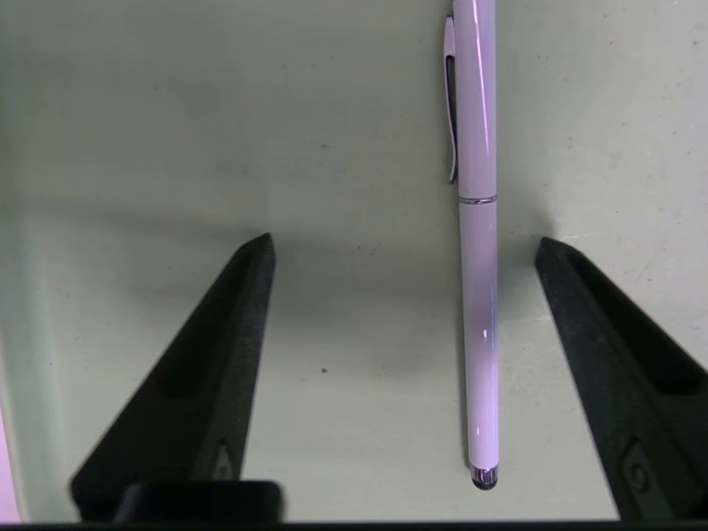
Q1. Okay, the spot at pixel x=432, y=405 versus the spot at pixel x=212, y=304: which one's closer to the camera?
A1. The spot at pixel x=212, y=304

Q2. From the camera's viewpoint, is the spot at pixel x=457, y=394 closer in than the spot at pixel x=597, y=108? True or false?
A2. False

Q3. What's the z-distance of the spot at pixel x=625, y=57 from the camera? A rough figure will do.
A3. 11 cm

Q4. Camera-to-spot at pixel x=28, y=157 range? A rough figure will do.
A4. 12 cm

Q5. Where along the depth axis is the spot at pixel x=239, y=193, counting from the camera? A rough figure will do.
A5. 12 cm

Q6. Distance from the spot at pixel x=457, y=394 to the spot at pixel x=212, y=304? A rough figure will do.
A6. 8 cm

Q7. How far are the spot at pixel x=625, y=57 and the spot at pixel x=239, y=193 from each other? A rough figure will do.
A7. 10 cm

